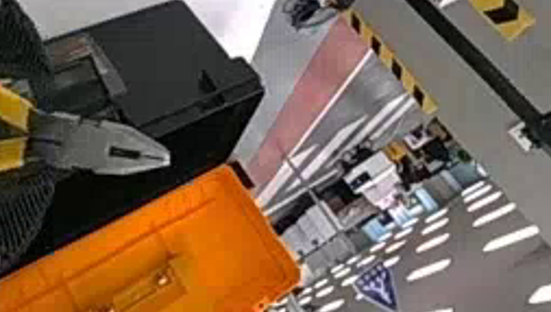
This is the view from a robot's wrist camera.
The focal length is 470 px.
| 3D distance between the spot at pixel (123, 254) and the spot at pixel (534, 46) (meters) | 2.3 |
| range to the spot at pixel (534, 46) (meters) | 2.3 |
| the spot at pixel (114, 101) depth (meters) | 0.4 |
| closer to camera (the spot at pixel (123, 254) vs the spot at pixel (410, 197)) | spot at pixel (123, 254) |
